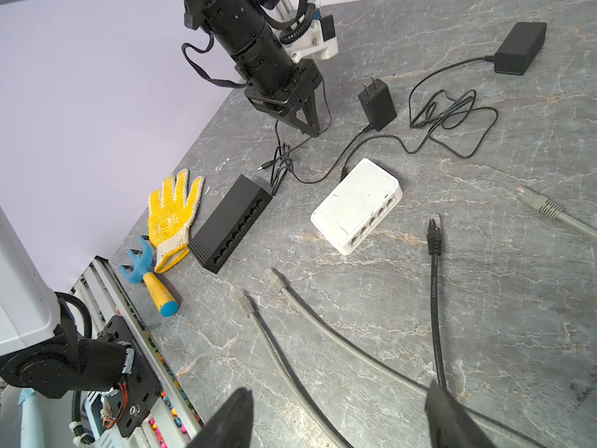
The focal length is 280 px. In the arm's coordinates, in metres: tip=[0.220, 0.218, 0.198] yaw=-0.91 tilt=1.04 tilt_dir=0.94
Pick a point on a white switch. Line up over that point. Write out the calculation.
White switch: pixel (353, 204)
Going straight down, the gripper lands at: (430, 407)
Error right in the picture ≈ -0.054 m
Error up in the picture ≈ 0.201 m
Picture right, in the arm's axes = (cos(yaw), sin(yaw)) = (cos(-0.91), sin(-0.91)) = (0.614, -0.790)
Picture up, in the arm's axes = (-sin(yaw), cos(yaw)) = (0.790, 0.614)
Move = error right × picture right + error up × picture up = -0.054 × (0.614, -0.790) + 0.201 × (0.790, 0.614) = (0.126, 0.166) m
Goal = tip + move = (0.220, 0.218) + (0.126, 0.166) = (0.346, 0.384) m
Length of the move = √(0.126² + 0.166²) = 0.208 m
Lined up before moving (within 0.02 m)? 0.208 ≥ 0.02, so no
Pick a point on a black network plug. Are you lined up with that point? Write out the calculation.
Black network plug: pixel (434, 235)
Going straight down, the gripper lands at: (430, 407)
Error right in the picture ≈ 0.029 m
Error up in the picture ≈ 0.145 m
Picture right, in the arm's axes = (cos(yaw), sin(yaw)) = (cos(-0.91), sin(-0.91)) = (0.614, -0.790)
Picture up, in the arm's axes = (-sin(yaw), cos(yaw)) = (0.790, 0.614)
Move = error right × picture right + error up × picture up = 0.029 × (0.614, -0.790) + 0.145 × (0.790, 0.614) = (0.132, 0.066) m
Goal = tip + move = (0.220, 0.218) + (0.132, 0.066) = (0.352, 0.284) m
Length of the move = √(0.132² + 0.066²) = 0.148 m
Lined up (within 0.02 m)? 0.148 ≥ 0.02, so no
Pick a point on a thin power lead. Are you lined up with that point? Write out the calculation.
Thin power lead: pixel (281, 160)
Going straight down, the gripper lands at: (430, 407)
Error right in the picture ≈ -0.190 m
Error up in the picture ≈ 0.343 m
Picture right, in the arm's axes = (cos(yaw), sin(yaw)) = (cos(-0.91), sin(-0.91)) = (0.614, -0.790)
Picture up, in the arm's axes = (-sin(yaw), cos(yaw)) = (0.790, 0.614)
Move = error right × picture right + error up × picture up = -0.190 × (0.614, -0.790) + 0.343 × (0.790, 0.614) = (0.154, 0.361) m
Goal = tip + move = (0.220, 0.218) + (0.154, 0.361) = (0.374, 0.579) m
Length of the move = √(0.154² + 0.361²) = 0.392 m
Lined up (within 0.02 m)? 0.392 ≥ 0.02, so no
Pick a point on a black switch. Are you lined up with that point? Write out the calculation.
Black switch: pixel (230, 222)
Going straight down, the gripper lands at: (430, 407)
Error right in the picture ≈ -0.251 m
Error up in the picture ≈ 0.229 m
Picture right, in the arm's axes = (cos(yaw), sin(yaw)) = (cos(-0.91), sin(-0.91)) = (0.614, -0.790)
Picture up, in the arm's axes = (-sin(yaw), cos(yaw)) = (0.790, 0.614)
Move = error right × picture right + error up × picture up = -0.251 × (0.614, -0.790) + 0.229 × (0.790, 0.614) = (0.027, 0.339) m
Goal = tip + move = (0.220, 0.218) + (0.027, 0.339) = (0.247, 0.557) m
Length of the move = √(0.027² + 0.339²) = 0.340 m
Lined up (within 0.02 m)? 0.340 ≥ 0.02, so no
